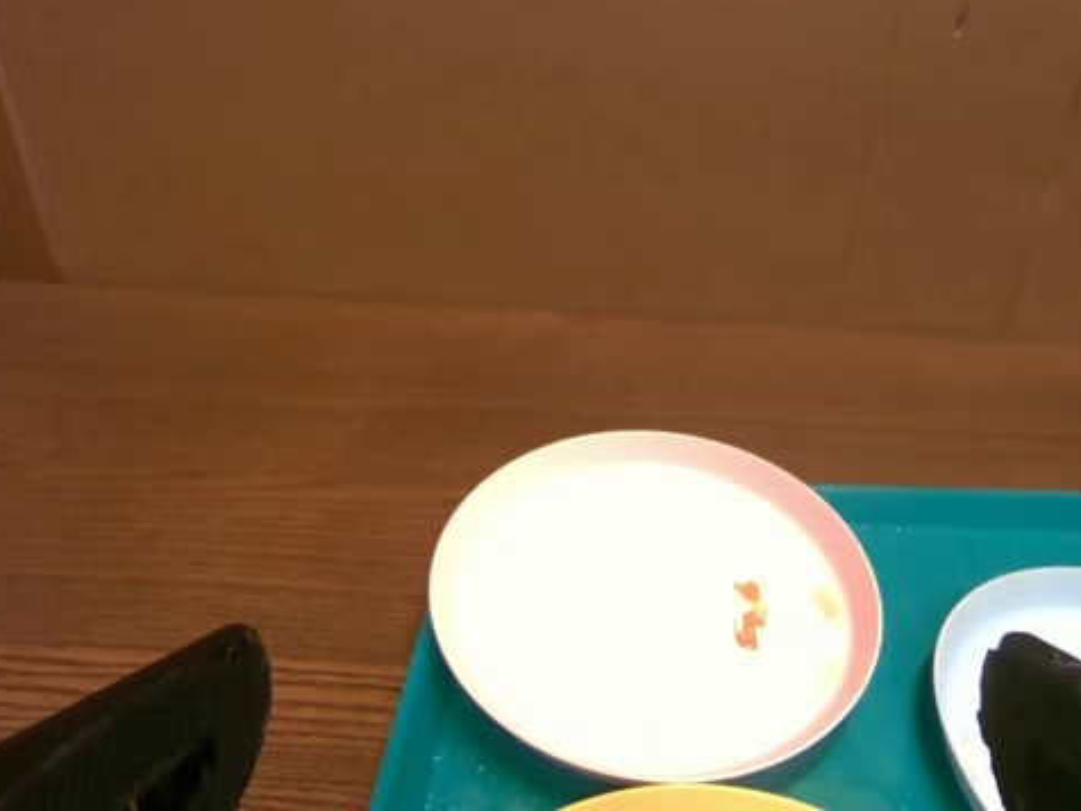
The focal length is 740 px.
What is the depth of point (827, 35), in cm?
52.0
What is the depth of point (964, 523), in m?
0.393
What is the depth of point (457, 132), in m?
0.555
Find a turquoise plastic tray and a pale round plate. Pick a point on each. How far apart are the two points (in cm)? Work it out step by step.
Turquoise plastic tray: at (945, 537), depth ≈ 38.5 cm
Pale round plate: at (641, 541), depth ≈ 35.3 cm
Offset across the image ≈ 16.0 cm
Depth offset = 38.5 - 35.3 = 3.2 cm
Straight-line distance = √(offset across the image² + depth offset²) = √(16.0² + 3.2²) = 16.3 cm
